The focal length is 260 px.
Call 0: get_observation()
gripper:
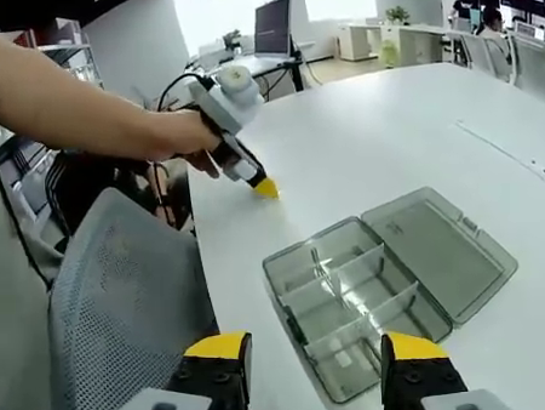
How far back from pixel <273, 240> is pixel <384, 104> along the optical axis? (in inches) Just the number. 9.6
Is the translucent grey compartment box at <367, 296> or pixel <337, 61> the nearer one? translucent grey compartment box at <367, 296>
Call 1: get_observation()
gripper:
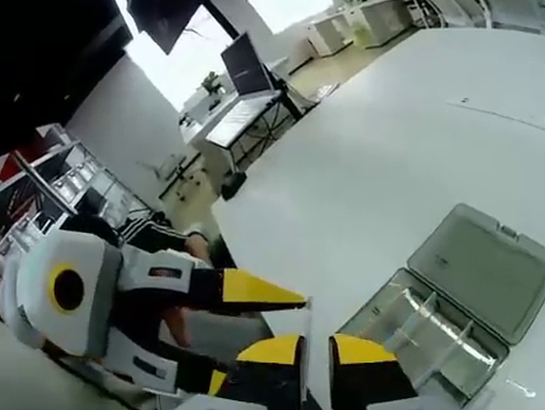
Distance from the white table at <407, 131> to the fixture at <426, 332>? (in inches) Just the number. 15.7
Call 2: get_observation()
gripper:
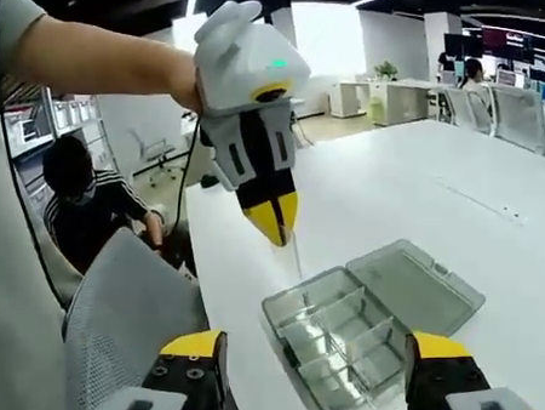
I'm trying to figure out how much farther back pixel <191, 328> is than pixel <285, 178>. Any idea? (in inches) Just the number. 4.2
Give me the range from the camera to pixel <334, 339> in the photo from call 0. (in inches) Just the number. 7.4
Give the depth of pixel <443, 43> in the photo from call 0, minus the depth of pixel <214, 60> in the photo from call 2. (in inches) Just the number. 110.5
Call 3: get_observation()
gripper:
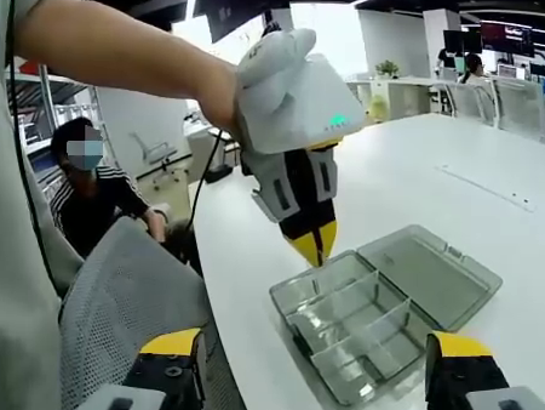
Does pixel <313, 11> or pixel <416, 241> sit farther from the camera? pixel <313, 11>
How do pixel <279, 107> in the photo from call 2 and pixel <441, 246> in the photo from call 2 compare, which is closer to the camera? pixel <279, 107> in the photo from call 2
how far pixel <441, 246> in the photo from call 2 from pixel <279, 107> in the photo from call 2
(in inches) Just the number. 13.5
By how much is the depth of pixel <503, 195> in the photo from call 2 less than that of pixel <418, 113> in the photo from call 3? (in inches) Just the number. 131.4
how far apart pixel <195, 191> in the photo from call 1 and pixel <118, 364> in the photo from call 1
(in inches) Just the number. 136.8
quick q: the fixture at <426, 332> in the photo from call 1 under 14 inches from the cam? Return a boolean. true
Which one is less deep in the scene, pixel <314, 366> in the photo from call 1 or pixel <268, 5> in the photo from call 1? pixel <314, 366> in the photo from call 1
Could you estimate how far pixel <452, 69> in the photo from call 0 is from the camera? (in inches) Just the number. 30.9
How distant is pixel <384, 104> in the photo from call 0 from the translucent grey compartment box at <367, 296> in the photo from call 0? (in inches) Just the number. 21.0
